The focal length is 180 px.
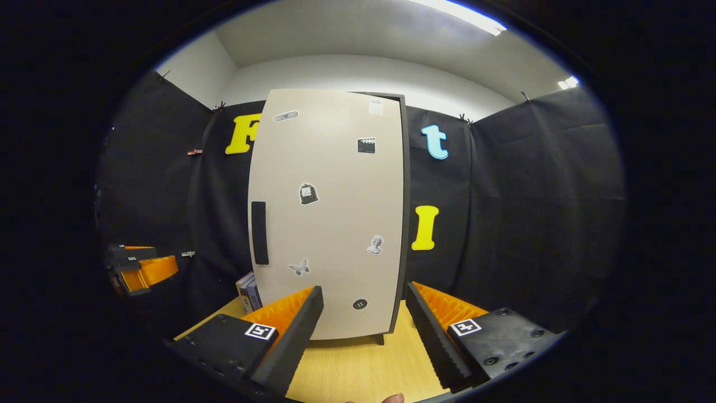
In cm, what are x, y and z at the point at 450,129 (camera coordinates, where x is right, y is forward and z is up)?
(58.7, 96.7, 56.0)

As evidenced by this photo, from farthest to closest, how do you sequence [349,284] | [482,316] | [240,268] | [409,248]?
[409,248]
[240,268]
[349,284]
[482,316]

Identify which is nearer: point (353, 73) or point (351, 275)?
point (351, 275)

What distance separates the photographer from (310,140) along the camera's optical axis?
0.934 feet

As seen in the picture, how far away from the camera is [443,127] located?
3.158 ft

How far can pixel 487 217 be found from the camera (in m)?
0.843

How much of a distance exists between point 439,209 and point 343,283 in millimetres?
819

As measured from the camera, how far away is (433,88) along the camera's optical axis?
100.2 centimetres

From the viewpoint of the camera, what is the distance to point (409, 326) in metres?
0.561

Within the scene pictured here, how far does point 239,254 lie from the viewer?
72.6 cm

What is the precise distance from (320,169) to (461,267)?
110.9 centimetres

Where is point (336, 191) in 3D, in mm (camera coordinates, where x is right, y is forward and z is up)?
(-38, 301, 27)

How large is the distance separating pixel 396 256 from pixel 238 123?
3.369 feet

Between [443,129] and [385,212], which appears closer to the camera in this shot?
[385,212]

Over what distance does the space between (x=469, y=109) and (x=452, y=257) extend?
1242 millimetres

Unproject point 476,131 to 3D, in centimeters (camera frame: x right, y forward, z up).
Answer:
(78.2, 92.1, 55.9)

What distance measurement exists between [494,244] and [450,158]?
24.55 inches

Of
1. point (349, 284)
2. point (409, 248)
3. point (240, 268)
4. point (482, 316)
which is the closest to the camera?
point (482, 316)

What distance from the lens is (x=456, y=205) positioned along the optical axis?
966mm

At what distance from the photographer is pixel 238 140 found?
2.380ft

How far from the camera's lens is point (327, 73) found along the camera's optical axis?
928 millimetres

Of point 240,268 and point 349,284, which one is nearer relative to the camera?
point 349,284

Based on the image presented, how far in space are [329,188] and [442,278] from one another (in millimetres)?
1046
